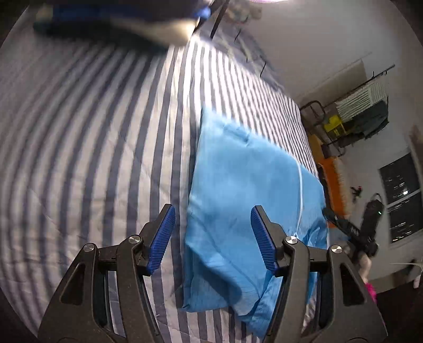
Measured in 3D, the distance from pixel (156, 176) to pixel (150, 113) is 3.2 inches.
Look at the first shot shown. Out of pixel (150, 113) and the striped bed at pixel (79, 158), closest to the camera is the striped bed at pixel (79, 158).
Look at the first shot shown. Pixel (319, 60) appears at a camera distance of 51.8 inches.
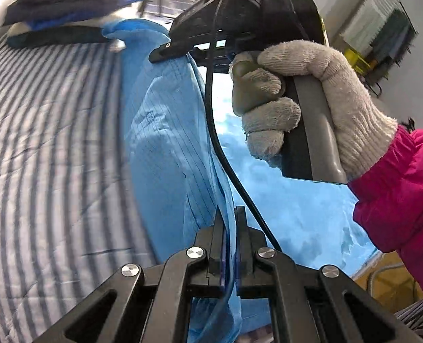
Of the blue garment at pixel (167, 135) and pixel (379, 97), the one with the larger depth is pixel (379, 97).
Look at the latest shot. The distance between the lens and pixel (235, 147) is 11.8 inches.
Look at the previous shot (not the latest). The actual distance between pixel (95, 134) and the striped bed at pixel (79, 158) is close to 1.2 inches.
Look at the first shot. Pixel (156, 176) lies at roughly 6.1 inches from the camera.
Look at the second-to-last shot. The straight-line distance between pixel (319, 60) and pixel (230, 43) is 64.2 inches.
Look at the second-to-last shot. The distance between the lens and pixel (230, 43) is 20.7 inches.
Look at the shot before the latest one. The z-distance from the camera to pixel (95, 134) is 5.1 inches.
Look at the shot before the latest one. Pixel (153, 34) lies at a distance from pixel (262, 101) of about 13.5 inches.
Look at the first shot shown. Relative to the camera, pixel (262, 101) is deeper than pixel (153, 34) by 10.5 inches.
